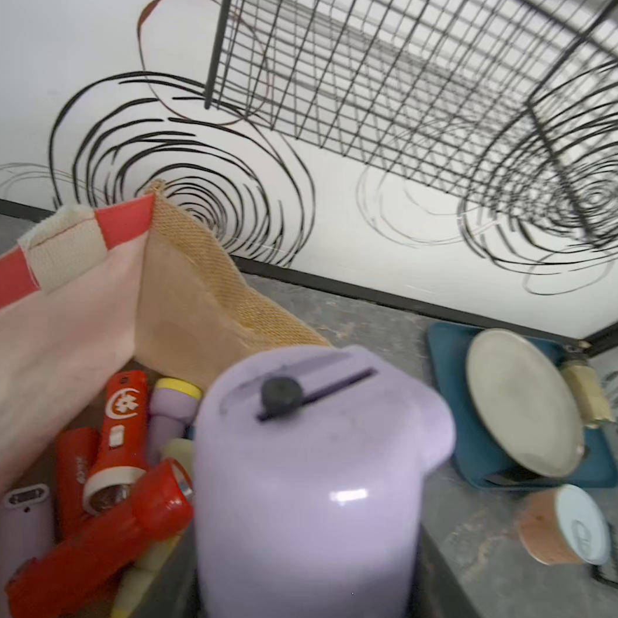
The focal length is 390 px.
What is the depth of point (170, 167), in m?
0.453
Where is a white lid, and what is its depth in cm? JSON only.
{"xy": [583, 526], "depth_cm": 45.3}
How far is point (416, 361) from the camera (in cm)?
55.9
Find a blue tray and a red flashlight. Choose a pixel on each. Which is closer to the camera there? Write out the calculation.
Blue tray: pixel (482, 458), depth ≈ 51.3 cm
Red flashlight: pixel (58, 580), depth ≈ 25.2 cm
Compare the depths: 25.2 < 51.3
Closer to the camera: red flashlight
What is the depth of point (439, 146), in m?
0.437
